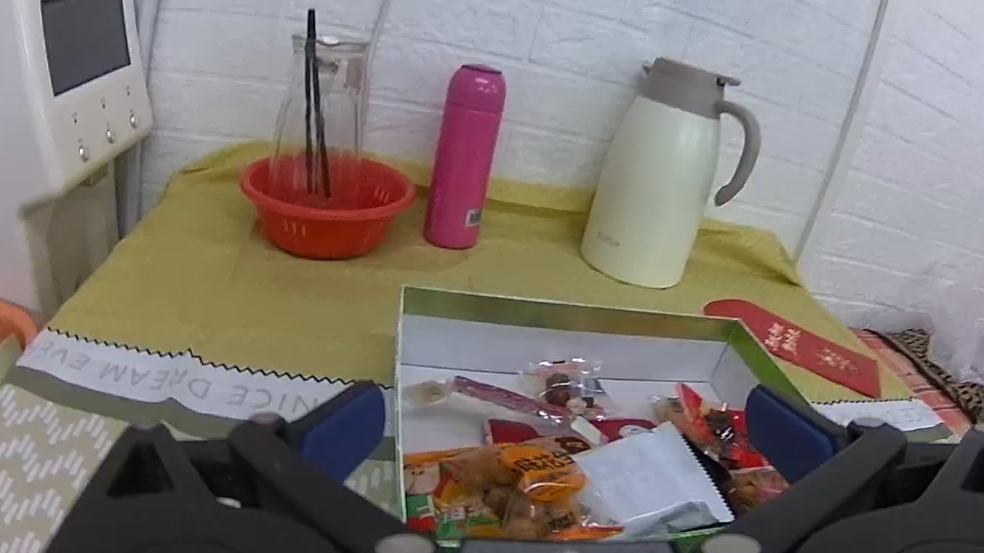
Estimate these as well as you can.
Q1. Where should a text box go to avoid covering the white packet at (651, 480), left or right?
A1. left

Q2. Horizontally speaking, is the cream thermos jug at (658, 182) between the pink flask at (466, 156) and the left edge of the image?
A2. no

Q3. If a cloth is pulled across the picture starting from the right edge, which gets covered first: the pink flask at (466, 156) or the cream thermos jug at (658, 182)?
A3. the cream thermos jug

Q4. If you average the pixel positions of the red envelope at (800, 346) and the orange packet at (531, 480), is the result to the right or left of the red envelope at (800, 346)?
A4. left

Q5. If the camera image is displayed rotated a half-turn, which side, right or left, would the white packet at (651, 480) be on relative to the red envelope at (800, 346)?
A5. right

